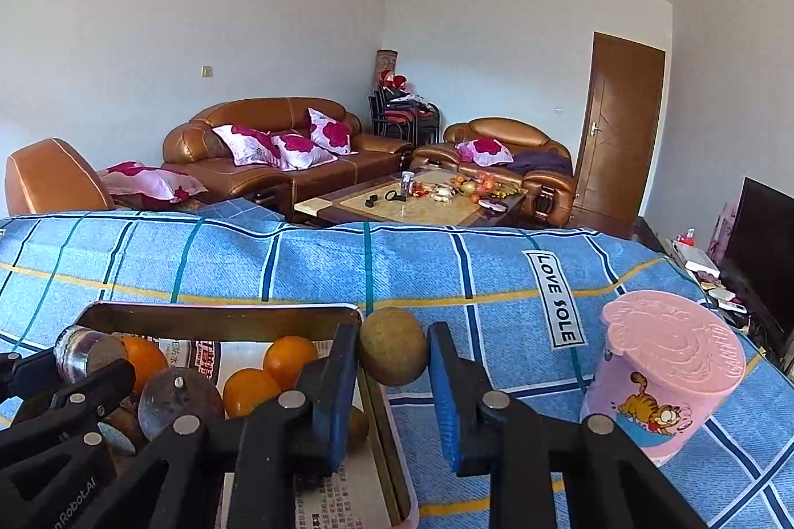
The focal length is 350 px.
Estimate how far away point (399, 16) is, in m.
3.838
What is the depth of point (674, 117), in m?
2.653
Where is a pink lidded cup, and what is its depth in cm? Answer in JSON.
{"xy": [665, 372], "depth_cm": 12.5}
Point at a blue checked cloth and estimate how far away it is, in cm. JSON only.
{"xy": [498, 305], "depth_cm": 26.2}
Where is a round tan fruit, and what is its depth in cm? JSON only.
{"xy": [392, 352], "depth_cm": 10.8}
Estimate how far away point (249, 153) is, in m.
1.993
